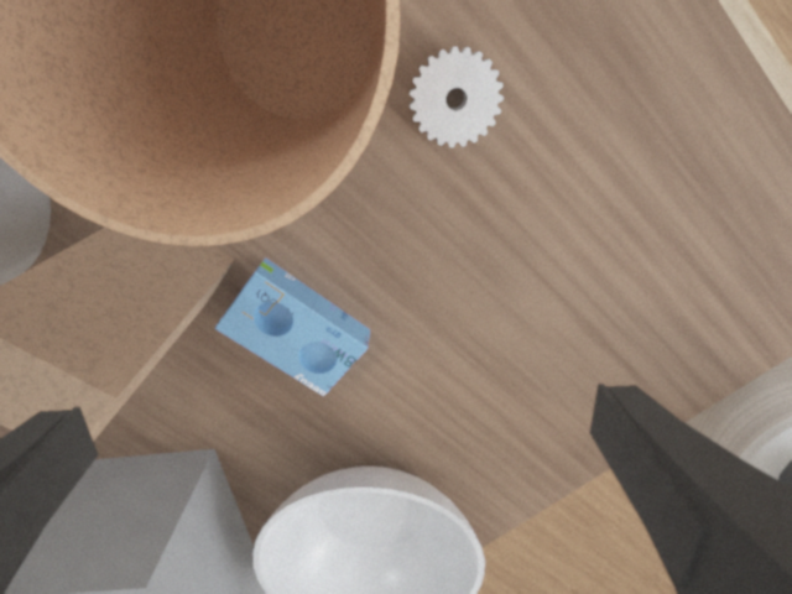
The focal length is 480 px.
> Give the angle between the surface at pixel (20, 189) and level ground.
89 deg
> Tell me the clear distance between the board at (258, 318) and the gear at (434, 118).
3.4 inches
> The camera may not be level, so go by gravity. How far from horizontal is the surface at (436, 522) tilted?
39 deg
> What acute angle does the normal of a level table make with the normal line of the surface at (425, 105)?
0 deg
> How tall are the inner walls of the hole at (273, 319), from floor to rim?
0.3 inches
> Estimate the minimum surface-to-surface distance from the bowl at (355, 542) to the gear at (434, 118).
6.2 inches
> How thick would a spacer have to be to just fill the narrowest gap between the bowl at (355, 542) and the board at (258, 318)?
1.7 inches
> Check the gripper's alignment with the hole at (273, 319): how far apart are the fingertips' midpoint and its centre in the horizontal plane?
2.5 inches
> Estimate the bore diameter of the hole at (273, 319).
0.7 inches
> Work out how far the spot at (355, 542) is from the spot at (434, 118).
10.0 inches
